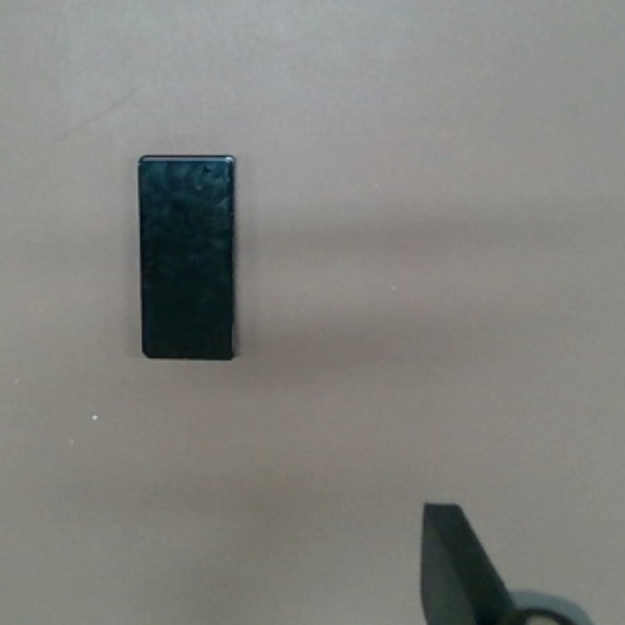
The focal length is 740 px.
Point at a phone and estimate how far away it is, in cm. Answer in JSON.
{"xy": [185, 188], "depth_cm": 55.3}
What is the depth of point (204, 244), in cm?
56.1
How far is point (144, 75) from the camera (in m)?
0.544
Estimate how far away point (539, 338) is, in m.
0.577
